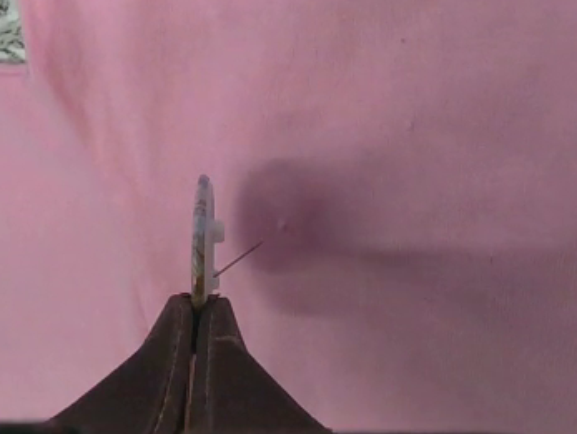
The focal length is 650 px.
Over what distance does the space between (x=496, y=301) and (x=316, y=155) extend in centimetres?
5.4

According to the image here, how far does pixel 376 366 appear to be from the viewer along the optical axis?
0.562 feet

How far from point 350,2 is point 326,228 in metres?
0.055

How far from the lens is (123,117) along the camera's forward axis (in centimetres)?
19.8

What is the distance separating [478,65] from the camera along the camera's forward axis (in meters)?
0.136

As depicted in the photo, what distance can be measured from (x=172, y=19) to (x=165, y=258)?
7.3cm

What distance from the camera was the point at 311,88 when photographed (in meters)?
0.159

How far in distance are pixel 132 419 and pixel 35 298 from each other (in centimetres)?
19.6

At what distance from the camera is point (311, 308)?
0.177 meters

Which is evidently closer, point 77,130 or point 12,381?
point 77,130

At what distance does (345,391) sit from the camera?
179 mm

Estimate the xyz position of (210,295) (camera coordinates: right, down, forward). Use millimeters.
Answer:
(-17, 17, 143)

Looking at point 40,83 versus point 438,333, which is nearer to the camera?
point 438,333

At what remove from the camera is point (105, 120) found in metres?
0.203

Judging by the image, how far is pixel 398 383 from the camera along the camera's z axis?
0.555ft

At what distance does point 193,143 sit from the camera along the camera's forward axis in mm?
186

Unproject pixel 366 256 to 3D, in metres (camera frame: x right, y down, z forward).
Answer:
(0.019, 0.010, 0.163)

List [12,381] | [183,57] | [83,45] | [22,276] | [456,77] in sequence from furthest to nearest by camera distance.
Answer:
[12,381] > [22,276] > [83,45] > [183,57] > [456,77]

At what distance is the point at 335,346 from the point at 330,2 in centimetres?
8.8

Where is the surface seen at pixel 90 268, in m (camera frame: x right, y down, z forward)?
(-0.072, 0.019, 0.230)

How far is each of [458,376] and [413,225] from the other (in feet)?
0.126

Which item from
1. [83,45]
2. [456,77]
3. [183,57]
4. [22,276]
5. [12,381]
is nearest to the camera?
[456,77]

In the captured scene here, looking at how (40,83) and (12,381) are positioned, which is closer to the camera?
(40,83)
